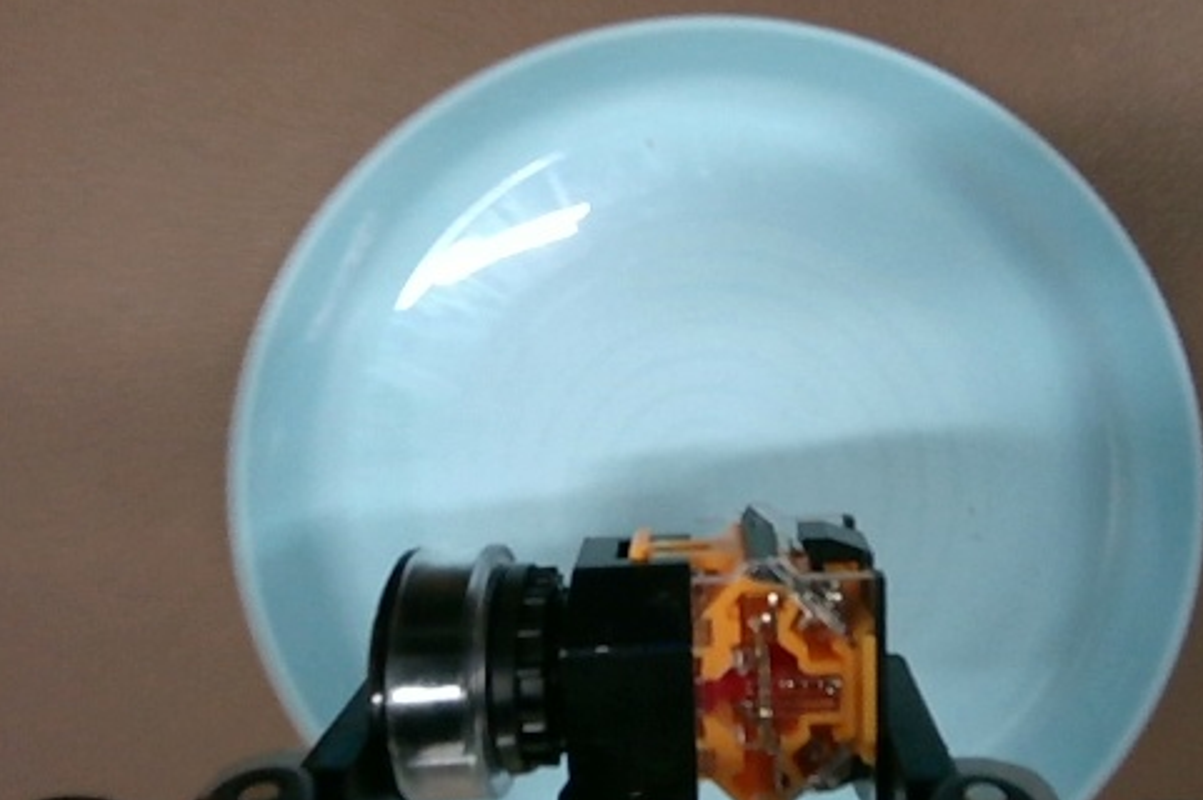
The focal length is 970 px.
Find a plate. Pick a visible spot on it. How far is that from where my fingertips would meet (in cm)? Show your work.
Where the fingertips would meet: at (644, 724), depth ≈ 16.4 cm
Plate: at (674, 273), depth ≈ 19.1 cm
Forward = object depth - fingertip depth = 19.1 - 16.4 = 2.7 cm
Right of the fingertips ≈ 0.4 cm
Down from the fingertips ≈ -7.9 cm
Distance = √(forward² + right² + down²) = √(2.7² + 0.4² + (-7.9)²) = 8.4 cm
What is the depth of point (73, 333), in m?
0.21
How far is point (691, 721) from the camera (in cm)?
12.4
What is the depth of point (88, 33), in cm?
19.7
